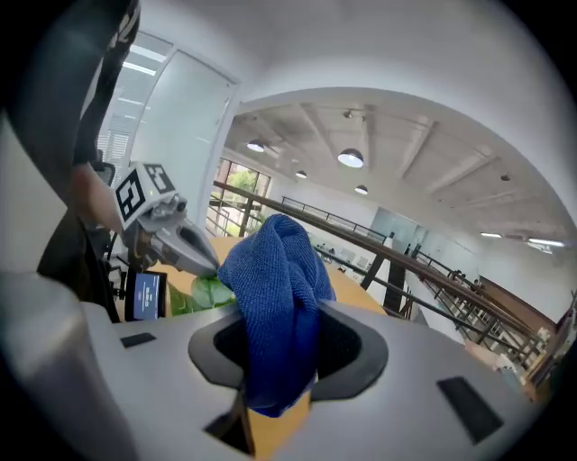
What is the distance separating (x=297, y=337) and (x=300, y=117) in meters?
4.49

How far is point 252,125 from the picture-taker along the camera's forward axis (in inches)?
152.01

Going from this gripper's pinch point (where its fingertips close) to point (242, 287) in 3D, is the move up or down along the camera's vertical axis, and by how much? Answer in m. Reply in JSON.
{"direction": "up", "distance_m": 0.019}

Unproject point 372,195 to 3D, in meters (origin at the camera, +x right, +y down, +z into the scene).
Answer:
(3.440, -1.510, 5.032)

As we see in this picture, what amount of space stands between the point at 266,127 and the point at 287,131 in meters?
0.70

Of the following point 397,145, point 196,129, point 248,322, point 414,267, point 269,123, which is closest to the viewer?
point 248,322

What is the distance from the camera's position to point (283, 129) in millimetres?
3898

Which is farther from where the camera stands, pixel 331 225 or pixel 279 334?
pixel 331 225

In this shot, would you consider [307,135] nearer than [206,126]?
No

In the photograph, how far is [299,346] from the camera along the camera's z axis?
0.08 m

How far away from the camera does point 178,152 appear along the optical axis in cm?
116.9

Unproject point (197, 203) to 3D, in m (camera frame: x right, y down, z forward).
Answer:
(-1.231, -0.395, 1.615)

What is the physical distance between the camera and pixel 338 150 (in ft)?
14.44

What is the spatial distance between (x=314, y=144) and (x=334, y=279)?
504.1 cm

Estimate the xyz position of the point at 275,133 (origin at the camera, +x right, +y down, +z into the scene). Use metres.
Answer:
(-0.488, -3.432, 4.124)

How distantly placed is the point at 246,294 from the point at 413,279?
5750mm

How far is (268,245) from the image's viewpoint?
0.09m

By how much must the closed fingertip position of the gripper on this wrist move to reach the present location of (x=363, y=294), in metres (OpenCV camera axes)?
(0.418, 0.294, 0.556)

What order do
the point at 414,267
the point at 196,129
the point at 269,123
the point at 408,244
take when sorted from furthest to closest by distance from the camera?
the point at 408,244, the point at 269,123, the point at 196,129, the point at 414,267

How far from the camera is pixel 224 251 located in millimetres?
584

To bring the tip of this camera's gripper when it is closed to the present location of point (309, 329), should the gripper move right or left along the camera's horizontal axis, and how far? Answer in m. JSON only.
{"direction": "right", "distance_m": 0.021}

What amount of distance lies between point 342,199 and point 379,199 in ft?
5.17

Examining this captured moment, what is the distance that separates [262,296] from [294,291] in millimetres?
22

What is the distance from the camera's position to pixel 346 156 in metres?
2.26

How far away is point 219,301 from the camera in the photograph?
0.17 metres

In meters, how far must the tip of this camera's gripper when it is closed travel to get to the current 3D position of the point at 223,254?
0.54

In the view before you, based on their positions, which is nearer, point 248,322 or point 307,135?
point 248,322
